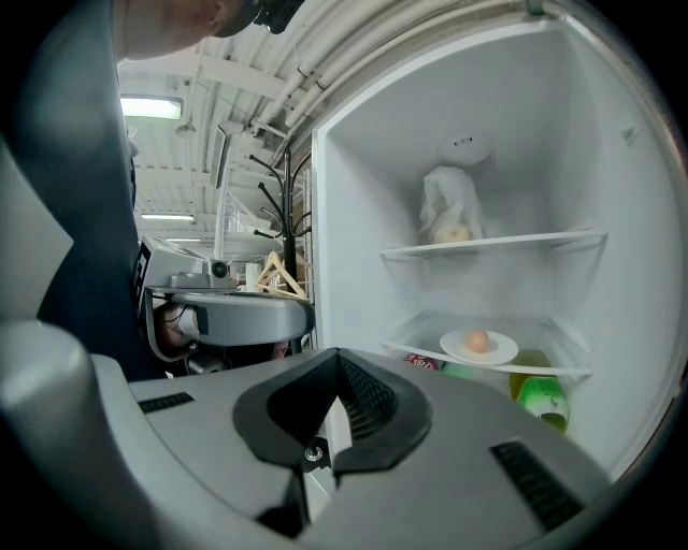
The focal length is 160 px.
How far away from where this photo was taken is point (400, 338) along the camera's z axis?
40.3cm

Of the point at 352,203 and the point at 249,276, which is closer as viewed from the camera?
the point at 352,203

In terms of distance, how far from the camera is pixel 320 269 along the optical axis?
0.260 m

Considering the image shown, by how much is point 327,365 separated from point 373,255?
273 millimetres

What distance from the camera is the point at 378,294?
347 millimetres

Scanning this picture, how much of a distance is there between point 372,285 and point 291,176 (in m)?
0.634

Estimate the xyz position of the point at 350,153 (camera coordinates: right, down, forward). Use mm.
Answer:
(16, -244, 293)

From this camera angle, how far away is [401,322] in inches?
16.34

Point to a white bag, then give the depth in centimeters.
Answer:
(453, 210), 32.3 centimeters

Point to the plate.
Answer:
(457, 345)

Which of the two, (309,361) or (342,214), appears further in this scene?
(342,214)

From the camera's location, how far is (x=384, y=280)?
14.34 inches

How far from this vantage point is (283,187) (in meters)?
0.662

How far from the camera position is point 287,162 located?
0.655 meters

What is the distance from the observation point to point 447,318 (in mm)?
487

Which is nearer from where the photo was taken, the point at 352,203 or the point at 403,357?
the point at 352,203

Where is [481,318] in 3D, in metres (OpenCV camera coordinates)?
(0.435, 0.150, 0.414)

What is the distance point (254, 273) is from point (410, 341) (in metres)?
1.330

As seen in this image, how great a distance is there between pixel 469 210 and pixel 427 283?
0.299 meters
